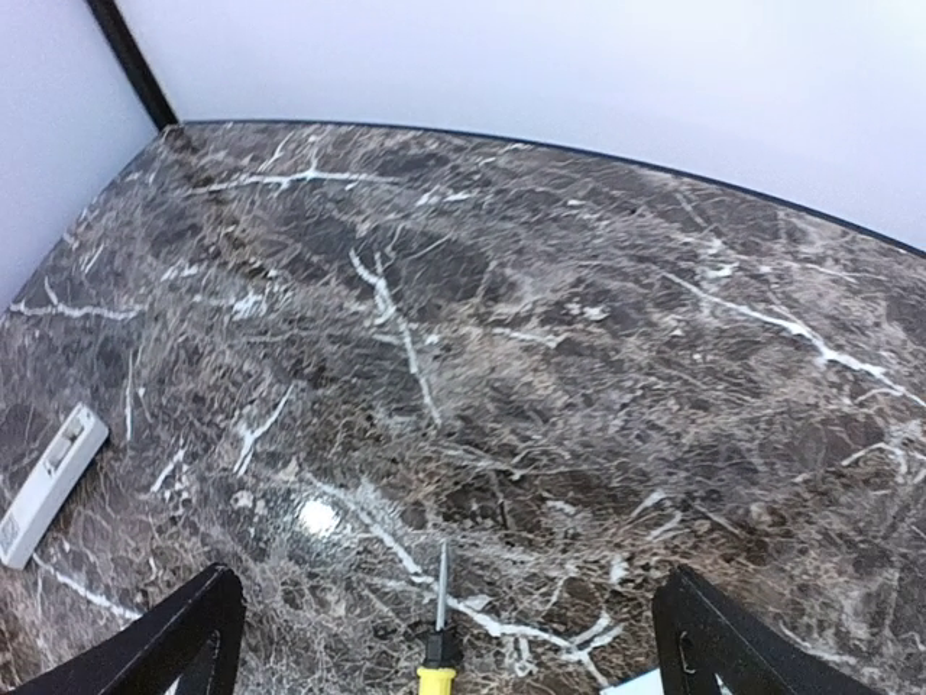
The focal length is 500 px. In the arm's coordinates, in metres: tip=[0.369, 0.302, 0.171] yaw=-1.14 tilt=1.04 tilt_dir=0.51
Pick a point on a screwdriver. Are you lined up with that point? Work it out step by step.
Screwdriver: pixel (436, 674)
Going straight down, the gripper lands at: (495, 624)
Offset right in the picture: about -0.029 m
Offset up in the picture: about -0.025 m
Picture right, in the arm's axes = (cos(yaw), sin(yaw)) = (cos(-1.14), sin(-1.14)) = (0.418, -0.909)
Picture up, in the arm's axes = (-sin(yaw), cos(yaw)) = (0.909, 0.418)
Move = offset right * picture right + offset up * picture up = -0.029 * (0.418, -0.909) + (-0.025) * (0.909, 0.418) = (-0.035, 0.016) m
Goal = tip + move = (0.369, 0.302) + (-0.035, 0.016) = (0.334, 0.318) m
Distance to move = sqrt((-0.035)^2 + 0.016^2) = 0.038 m
Lined up (within 0.02 m)? 0.038 >= 0.02, so no
